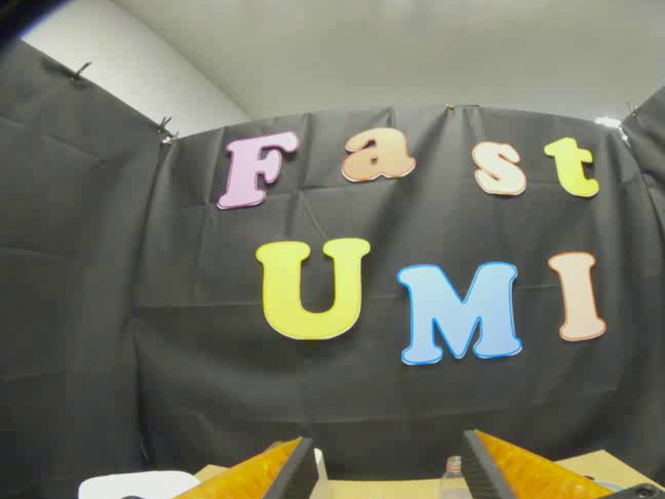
- Report the depth value at the spot at (193,125). Report lengths in m.
= 2.06
- Could you estimate how far the spot at (163,174) is from the camera? Report lengths in m.
= 1.21
- Taking 0.41 m as the threshold, is the spot at (394,421) beyond it from the camera?
= yes
- Let me know the depth of the spot at (191,108). Report lengths in m.
= 2.04
- Please tell me whether the spot at (363,154) or the spot at (211,70) is farther from the camera.
= spot at (211,70)
